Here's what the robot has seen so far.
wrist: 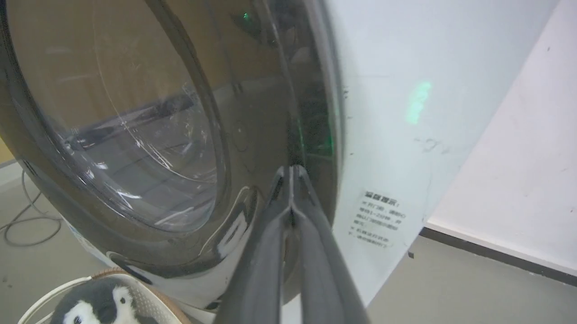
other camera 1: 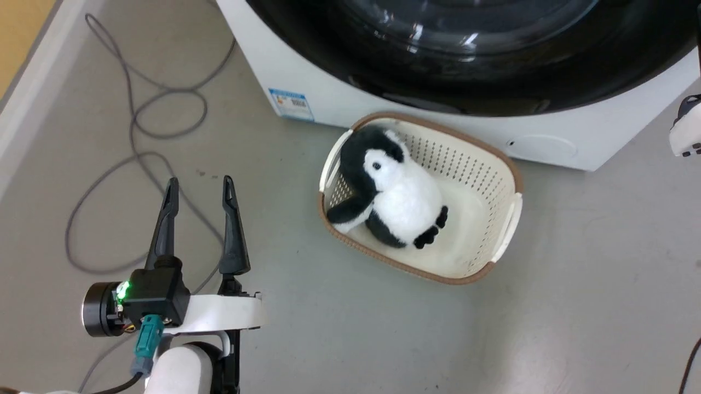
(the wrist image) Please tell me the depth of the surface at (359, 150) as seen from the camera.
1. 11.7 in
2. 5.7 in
2.
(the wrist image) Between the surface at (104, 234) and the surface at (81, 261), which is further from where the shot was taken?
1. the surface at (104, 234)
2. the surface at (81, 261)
2.
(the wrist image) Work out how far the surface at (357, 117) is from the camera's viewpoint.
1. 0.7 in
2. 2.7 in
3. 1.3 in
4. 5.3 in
4.
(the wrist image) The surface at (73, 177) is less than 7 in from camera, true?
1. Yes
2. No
2.
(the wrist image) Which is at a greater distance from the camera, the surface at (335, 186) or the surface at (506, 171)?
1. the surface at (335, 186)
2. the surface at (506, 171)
2.
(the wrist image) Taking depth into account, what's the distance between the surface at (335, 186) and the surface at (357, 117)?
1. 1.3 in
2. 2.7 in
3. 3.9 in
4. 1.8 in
4.
